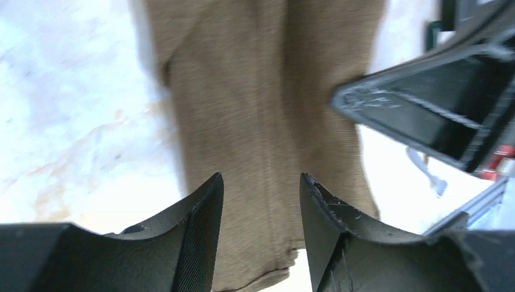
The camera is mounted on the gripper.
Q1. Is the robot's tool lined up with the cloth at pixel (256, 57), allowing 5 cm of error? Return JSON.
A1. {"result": true}

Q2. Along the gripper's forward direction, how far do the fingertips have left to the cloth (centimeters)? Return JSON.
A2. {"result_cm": 7.8}

